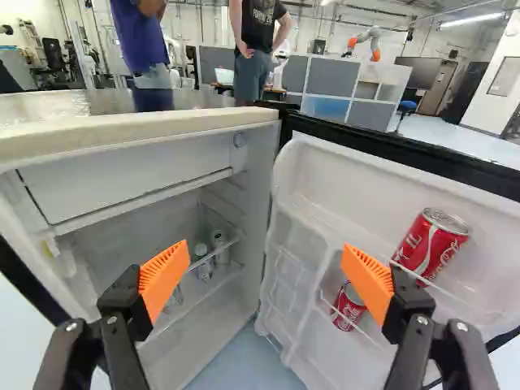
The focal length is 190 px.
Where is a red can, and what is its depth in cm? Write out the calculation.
Location: (435, 236)
Edge pixels: (414, 271), (450, 215)
Apparent span = √((450 - 414)² + (271 - 215)²) = 67 px
True span ≈ 8.5 cm
Distance = focal length · true span / apparent span = 190 · 8.5 / 67 = 24.1 cm
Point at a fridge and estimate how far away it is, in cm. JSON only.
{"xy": [100, 191], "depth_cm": 29.4}
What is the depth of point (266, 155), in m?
0.465
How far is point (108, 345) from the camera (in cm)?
8.9
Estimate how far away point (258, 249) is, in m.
0.633
